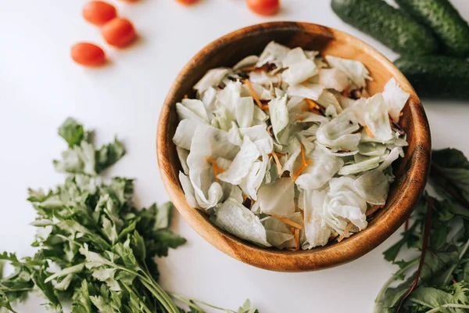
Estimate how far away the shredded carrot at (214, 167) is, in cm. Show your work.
Edges: (208, 157), (218, 179)
True size ≈ 2.1 cm
Apparent size = √((218 - 208)² + (179 - 157)²) = 24 px
Focal length ≈ 740 px
Depth = focal length × true size / apparent size = 740 × 2.1 / 24 = 64.8 cm
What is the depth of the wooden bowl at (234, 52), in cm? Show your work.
Edges: (156, 146), (430, 146)
True size ≈ 23.3 cm
Apparent size = 430 - 156 = 274 px
Depth = focal length × true size / apparent size = 740 × 23.3 / 274 = 62.9 cm
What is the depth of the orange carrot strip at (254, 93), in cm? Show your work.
Edges: (245, 79), (261, 108)
True size ≈ 3.0 cm
Apparent size = √((261 - 245)² + (108 - 79)²) = 33 px
Depth = focal length × true size / apparent size = 740 × 3.0 / 33 = 67.3 cm
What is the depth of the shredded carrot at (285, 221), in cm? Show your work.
Edges: (272, 215), (301, 228)
True size ≈ 2.7 cm
Apparent size = √((301 - 272)² + (228 - 215)²) = 32 px
Depth = focal length × true size / apparent size = 740 × 2.7 / 32 = 62.4 cm
